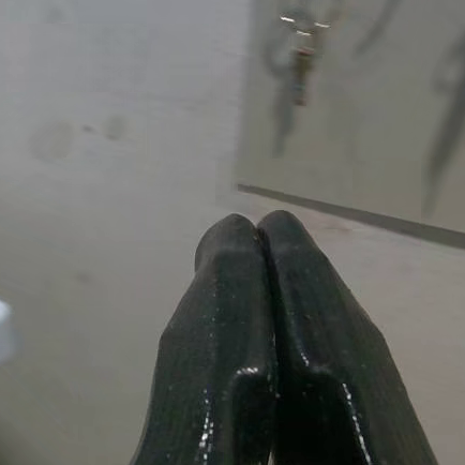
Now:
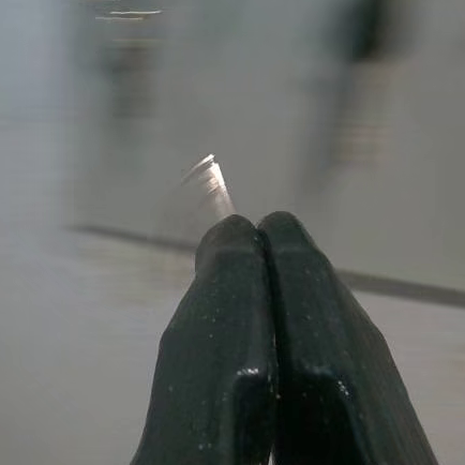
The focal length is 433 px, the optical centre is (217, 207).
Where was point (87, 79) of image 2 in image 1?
[264, 75]
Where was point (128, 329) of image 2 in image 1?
hidden
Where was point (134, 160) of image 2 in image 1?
[294, 137]
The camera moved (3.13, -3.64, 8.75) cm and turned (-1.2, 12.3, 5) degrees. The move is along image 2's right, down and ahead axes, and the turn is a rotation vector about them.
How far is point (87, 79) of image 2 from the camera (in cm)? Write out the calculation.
Same point in image 1: (264, 75)
Lens distortion: small
With the camera's turn undone = (264, 75) rotated by (1.2, -12.3, -5) degrees = (159, 65)
Parallax in x = 159 - 87 = 72 px
Pixels from centre = 159 - 217 = -58 px
Depth = (focal length * move right - pixels from centre * move ahead) / parallax = (433 * 3.13 - (-58) * 8.75) / 72 = (1355.29 - (-507.5)) / 72 = 1862.79 / 72 = 25.9 cm
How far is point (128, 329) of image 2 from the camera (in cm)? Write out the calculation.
Same point in image 1: hidden, so can't triangulate
Depth ≈ 30.5 cm
